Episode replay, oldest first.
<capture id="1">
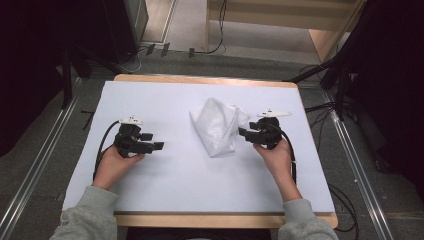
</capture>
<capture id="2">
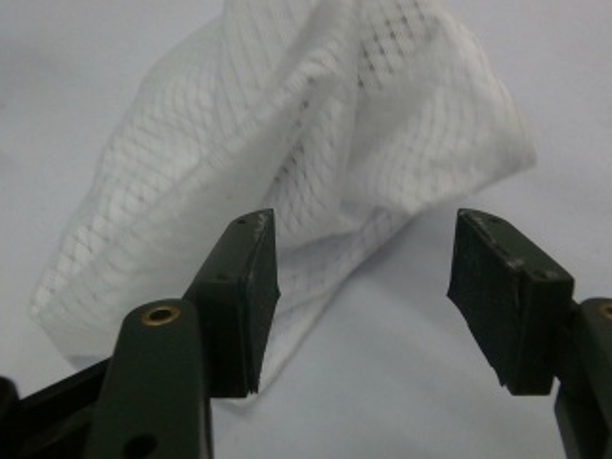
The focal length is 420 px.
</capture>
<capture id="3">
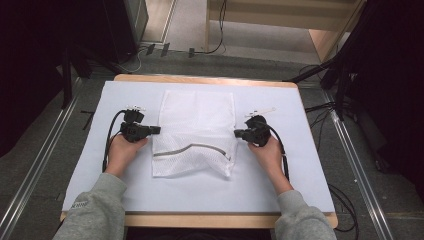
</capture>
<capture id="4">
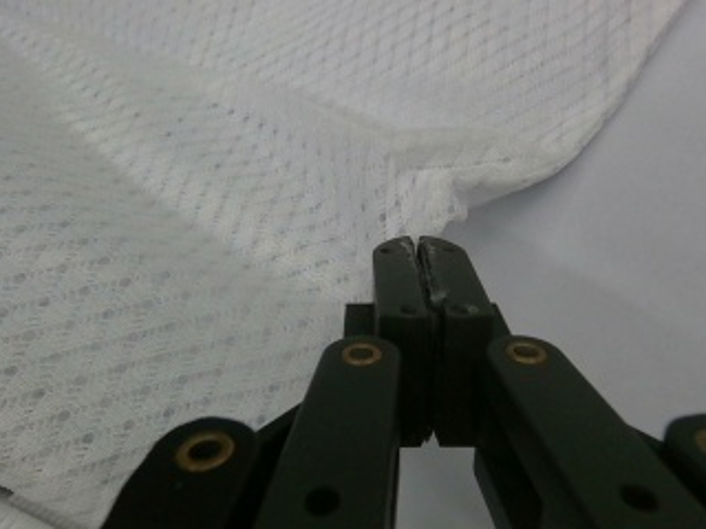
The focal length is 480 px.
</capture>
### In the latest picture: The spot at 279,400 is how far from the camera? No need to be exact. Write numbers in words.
Ten centimetres

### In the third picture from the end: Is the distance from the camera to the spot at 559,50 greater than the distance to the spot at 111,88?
No

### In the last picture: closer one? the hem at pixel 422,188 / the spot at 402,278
The spot at 402,278

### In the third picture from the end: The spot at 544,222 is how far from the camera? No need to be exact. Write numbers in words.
Seventeen centimetres

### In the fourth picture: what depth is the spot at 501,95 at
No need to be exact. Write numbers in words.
Fourteen centimetres

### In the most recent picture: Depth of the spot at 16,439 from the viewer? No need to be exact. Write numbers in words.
Ten centimetres

